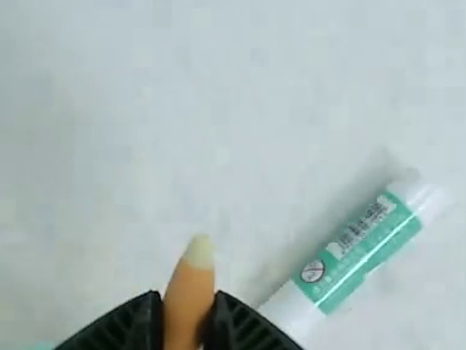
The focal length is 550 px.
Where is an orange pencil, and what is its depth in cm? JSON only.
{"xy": [189, 289], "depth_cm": 12.7}
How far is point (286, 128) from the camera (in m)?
0.23
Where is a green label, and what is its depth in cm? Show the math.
Position in the image: (366, 242)
Edge pixels: (308, 296), (404, 206)
Apparent span = sqrt((404 - 308)^2 + (296 - 206)^2) = 132 px
Physical span: about 5.1 cm
Depth = focal length * physical span / apparent span = 550 * 5.1 / 132 = 21.2 cm
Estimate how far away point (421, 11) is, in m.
0.22
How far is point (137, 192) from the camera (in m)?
0.24
